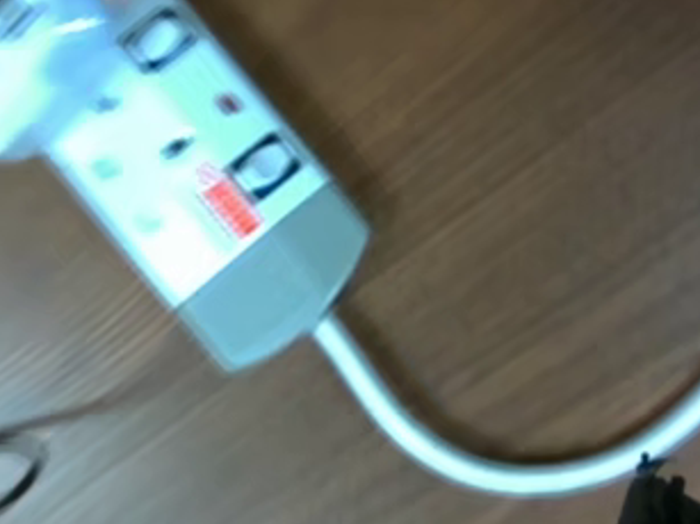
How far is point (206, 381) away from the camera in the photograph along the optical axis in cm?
27.1

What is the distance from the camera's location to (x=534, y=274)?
25.8cm

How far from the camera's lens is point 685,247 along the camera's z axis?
0.253 metres

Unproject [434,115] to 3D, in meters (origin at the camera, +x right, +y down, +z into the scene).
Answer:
(0.028, -0.050, 0.254)

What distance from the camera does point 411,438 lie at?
0.258m

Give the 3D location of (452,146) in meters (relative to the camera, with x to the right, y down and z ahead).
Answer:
(0.034, -0.039, 0.255)

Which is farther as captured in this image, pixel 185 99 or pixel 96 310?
pixel 96 310

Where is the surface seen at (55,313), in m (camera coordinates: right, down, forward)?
(-0.113, 0.020, 0.273)

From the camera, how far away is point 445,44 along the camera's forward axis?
0.825 ft

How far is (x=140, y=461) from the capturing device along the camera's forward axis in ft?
0.907

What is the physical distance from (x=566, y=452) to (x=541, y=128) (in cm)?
11.0

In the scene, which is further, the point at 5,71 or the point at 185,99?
the point at 185,99

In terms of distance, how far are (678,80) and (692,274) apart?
6.3 cm

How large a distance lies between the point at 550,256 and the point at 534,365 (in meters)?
0.038

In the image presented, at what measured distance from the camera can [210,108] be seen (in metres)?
0.237

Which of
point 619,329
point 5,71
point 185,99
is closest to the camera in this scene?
point 5,71

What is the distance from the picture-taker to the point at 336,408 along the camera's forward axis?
0.268 metres

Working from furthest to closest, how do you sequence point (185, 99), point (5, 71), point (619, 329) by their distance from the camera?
point (619, 329) > point (185, 99) > point (5, 71)

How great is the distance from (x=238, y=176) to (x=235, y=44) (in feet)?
0.172

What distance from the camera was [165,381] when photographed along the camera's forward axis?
0.272 m

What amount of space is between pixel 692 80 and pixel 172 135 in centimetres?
16.8

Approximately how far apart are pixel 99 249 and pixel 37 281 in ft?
0.094

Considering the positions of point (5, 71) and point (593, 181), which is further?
point (593, 181)
